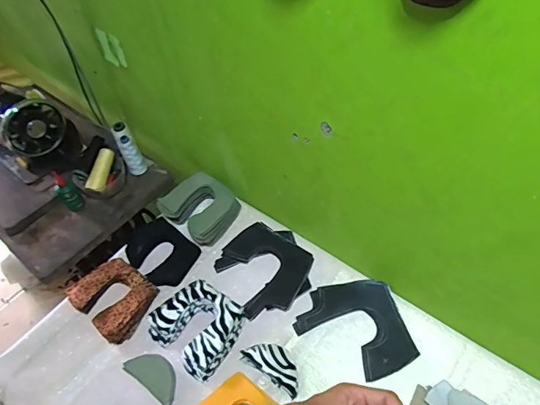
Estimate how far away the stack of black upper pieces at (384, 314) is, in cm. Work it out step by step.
Opposite edges: (328, 285), (374, 381)
Actual span ≈ 19.9 cm
Span in pixels = √((374 − 328)² + (381 − 285)²) = 106 px
Focal length ≈ 410 px
Distance = focal length × actual span / span in pixels = 410 × 19.9 / 106 = 77.0 cm
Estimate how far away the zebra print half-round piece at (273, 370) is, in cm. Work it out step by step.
Opposite edges: (240, 350), (297, 395)
Actual span ≈ 12.9 cm
Span in pixels = √((297 − 240)² + (395 − 350)²) = 73 px
Distance = focal length × actual span / span in pixels = 410 × 12.9 / 73 = 72.5 cm
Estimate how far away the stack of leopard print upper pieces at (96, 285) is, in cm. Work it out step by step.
Opposite edges: (76, 281), (130, 337)
Actual span ≈ 15.9 cm
Span in pixels = √((130 − 76)² + (337 − 281)²) = 78 px
Distance = focal length × actual span / span in pixels = 410 × 15.9 / 78 = 83.6 cm
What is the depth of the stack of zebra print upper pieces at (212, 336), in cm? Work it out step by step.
Opposite edges: (151, 311), (216, 371)
Actual span ≈ 16.8 cm
Span in pixels = √((216 − 151)² + (371 − 311)²) = 88 px
Distance = focal length × actual span / span in pixels = 410 × 16.8 / 88 = 78.3 cm
